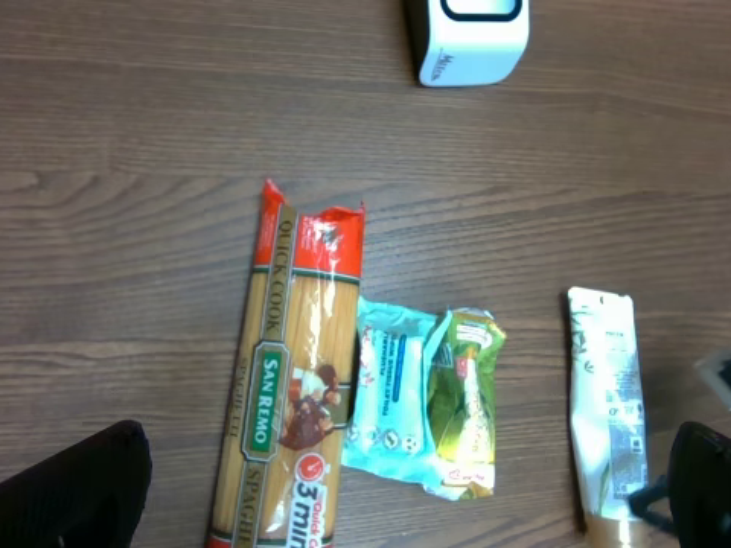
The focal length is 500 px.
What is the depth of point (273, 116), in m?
0.41
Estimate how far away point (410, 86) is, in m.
0.44
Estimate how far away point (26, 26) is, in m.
0.37
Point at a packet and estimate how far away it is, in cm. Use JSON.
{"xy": [606, 387], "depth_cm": 41.9}
